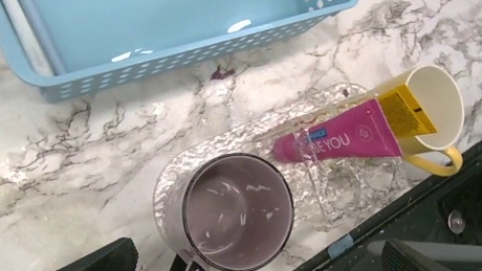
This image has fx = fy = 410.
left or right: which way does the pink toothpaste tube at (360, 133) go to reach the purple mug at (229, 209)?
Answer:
left
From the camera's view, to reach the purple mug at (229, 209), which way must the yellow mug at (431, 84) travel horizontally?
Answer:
left
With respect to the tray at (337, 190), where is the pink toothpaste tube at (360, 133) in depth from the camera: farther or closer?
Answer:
closer
